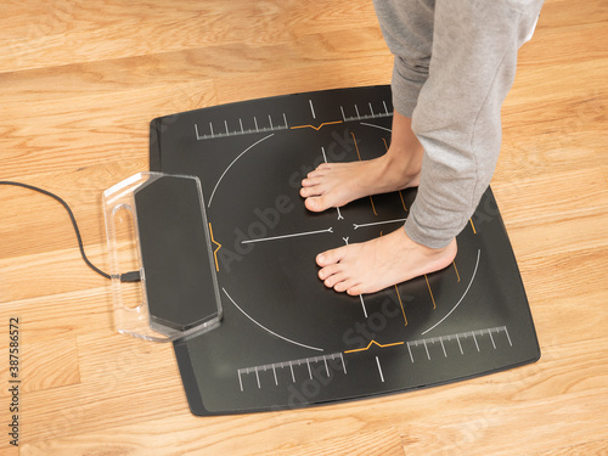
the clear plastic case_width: 0.18 m
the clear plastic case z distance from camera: 1.72 m
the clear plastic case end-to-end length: 0.30 m
